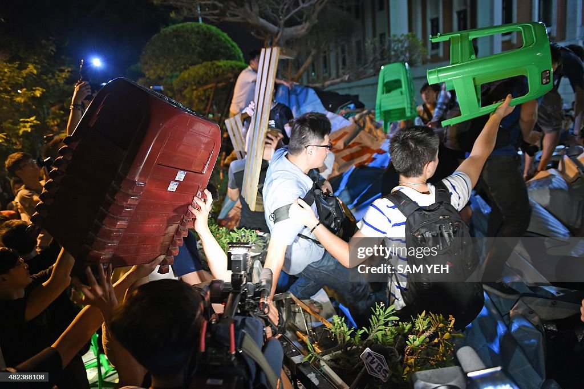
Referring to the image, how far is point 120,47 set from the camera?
412 inches

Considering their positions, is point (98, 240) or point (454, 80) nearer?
point (98, 240)

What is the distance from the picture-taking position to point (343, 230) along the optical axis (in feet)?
9.55

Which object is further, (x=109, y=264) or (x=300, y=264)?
(x=300, y=264)

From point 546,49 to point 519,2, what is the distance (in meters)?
2.27

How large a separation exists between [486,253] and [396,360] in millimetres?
1985

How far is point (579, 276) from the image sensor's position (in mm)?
3242

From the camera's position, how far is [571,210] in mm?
4289

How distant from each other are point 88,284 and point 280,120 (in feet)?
11.6

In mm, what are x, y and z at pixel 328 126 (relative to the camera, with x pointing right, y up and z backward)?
(270, 497, -2838)

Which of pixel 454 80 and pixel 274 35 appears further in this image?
pixel 274 35

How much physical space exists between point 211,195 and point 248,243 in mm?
632

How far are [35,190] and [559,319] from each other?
4.72 meters

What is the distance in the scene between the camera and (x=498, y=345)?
2756 mm

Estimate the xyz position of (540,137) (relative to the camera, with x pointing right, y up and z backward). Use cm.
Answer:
(309, 71, -479)

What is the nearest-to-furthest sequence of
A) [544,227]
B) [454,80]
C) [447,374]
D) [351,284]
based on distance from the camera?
[447,374], [454,80], [351,284], [544,227]

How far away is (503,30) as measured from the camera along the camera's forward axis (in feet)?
8.59

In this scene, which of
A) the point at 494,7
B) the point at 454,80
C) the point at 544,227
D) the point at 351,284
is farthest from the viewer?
the point at 494,7

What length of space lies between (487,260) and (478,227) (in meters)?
0.68

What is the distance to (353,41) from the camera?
12086 mm

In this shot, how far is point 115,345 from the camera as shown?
6.41 feet

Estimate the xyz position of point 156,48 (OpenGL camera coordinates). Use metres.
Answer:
(-3.45, 3.71, -9.84)

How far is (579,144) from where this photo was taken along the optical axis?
14.7 ft
